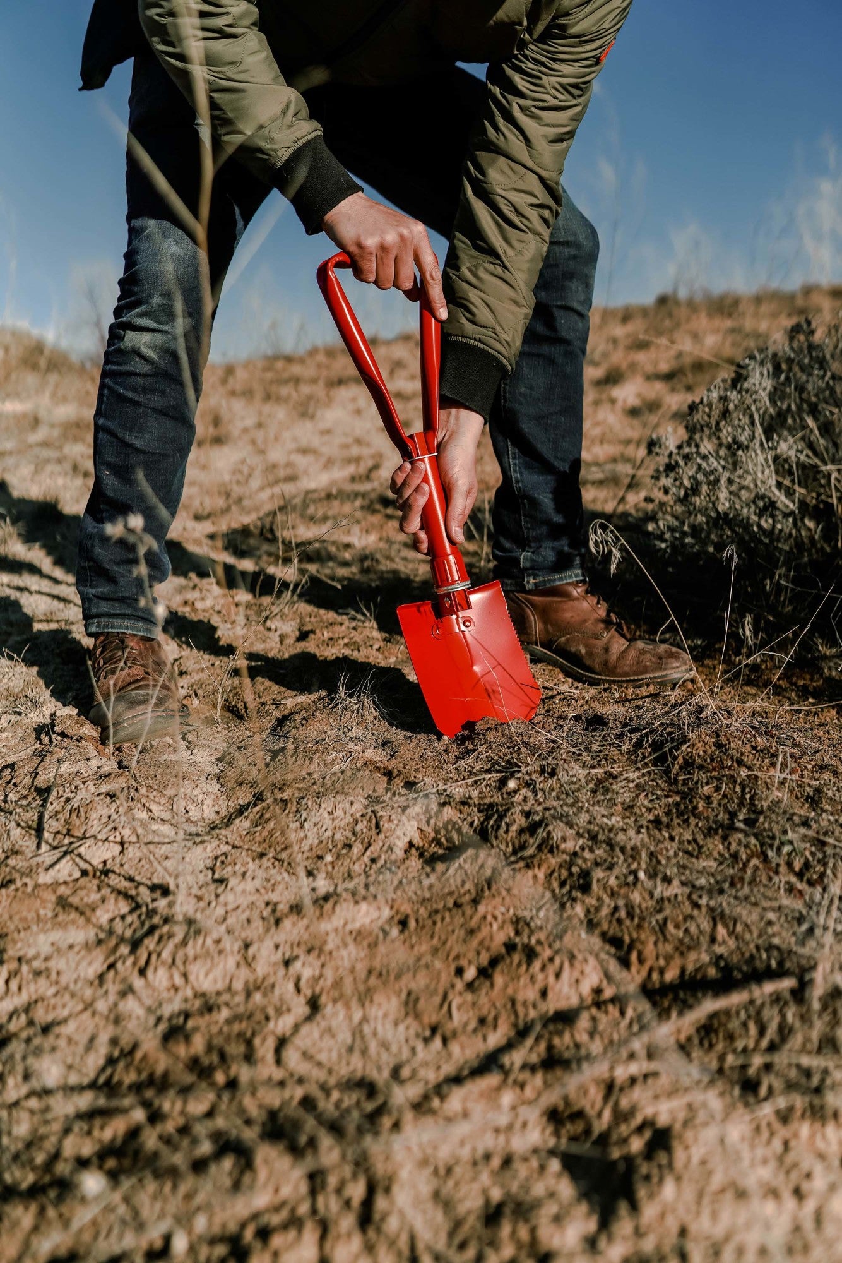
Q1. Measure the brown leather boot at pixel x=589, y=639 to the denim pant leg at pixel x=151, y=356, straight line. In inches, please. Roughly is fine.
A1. I get 26in.

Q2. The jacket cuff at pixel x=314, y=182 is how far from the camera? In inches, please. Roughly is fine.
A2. Roughly 40in from the viewpoint.

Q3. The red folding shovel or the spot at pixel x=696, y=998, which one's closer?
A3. The spot at pixel x=696, y=998 sits closer.

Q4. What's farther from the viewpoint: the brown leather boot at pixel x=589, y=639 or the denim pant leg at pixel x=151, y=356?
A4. That's the brown leather boot.

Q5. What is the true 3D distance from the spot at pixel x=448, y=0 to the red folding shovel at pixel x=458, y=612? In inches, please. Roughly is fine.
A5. About 27in.

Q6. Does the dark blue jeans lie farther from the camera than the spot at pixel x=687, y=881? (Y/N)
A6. Y

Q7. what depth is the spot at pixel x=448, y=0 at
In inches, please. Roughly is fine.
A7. It's about 42in away.

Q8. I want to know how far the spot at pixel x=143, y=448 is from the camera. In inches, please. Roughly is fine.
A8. It's 45in away.

